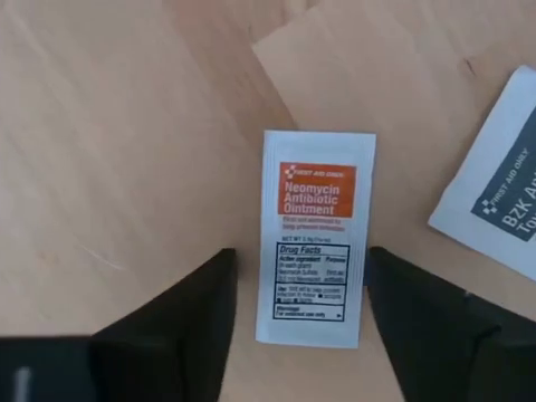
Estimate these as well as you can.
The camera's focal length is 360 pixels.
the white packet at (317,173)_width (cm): 3
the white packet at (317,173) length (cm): 6
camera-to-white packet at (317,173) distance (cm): 10
